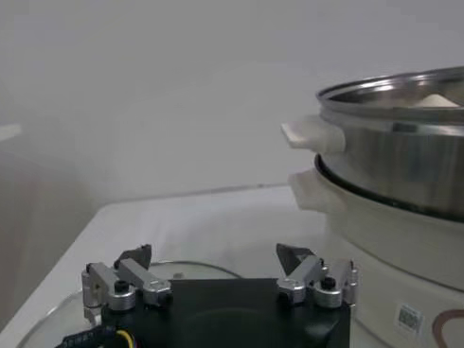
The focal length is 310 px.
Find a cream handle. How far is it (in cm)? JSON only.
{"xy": [311, 133], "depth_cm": 27.2}
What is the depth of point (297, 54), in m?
0.582
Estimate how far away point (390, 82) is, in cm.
38.6
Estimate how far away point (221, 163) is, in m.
0.667
